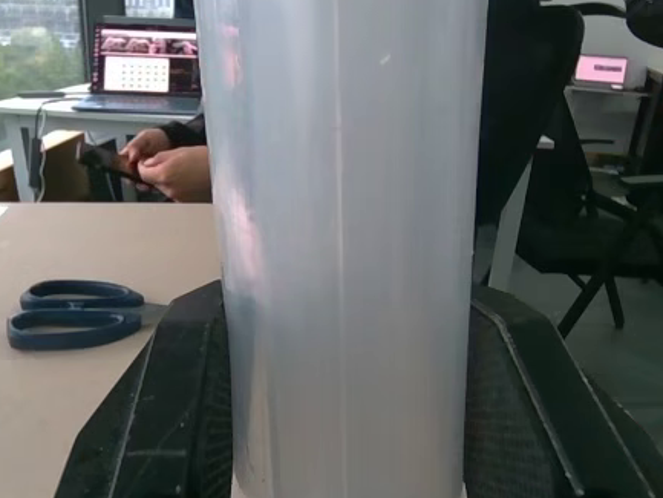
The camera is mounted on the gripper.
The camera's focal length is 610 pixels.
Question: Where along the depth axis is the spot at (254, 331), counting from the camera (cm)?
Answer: 7.9

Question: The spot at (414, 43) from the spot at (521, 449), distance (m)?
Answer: 0.046

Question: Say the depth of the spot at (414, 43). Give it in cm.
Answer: 6.8

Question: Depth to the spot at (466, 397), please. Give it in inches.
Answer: 3.3

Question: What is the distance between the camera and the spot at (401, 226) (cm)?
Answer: 7.3

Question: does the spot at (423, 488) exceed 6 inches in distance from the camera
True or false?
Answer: False.

